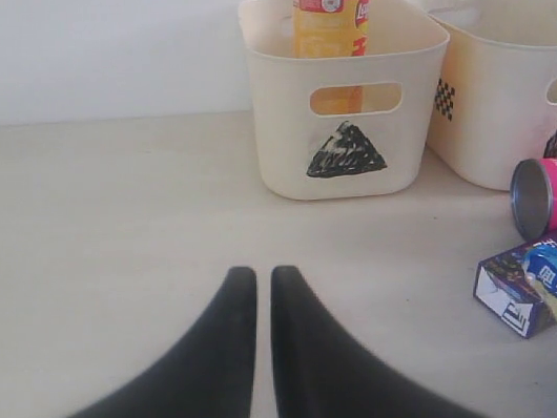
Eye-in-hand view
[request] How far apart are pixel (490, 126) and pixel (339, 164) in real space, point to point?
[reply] 13.4 centimeters
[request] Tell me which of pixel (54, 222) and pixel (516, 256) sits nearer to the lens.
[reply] Pixel (516, 256)
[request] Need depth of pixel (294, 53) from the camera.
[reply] 46.5 centimeters
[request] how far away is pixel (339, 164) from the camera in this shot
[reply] 46.3 centimeters
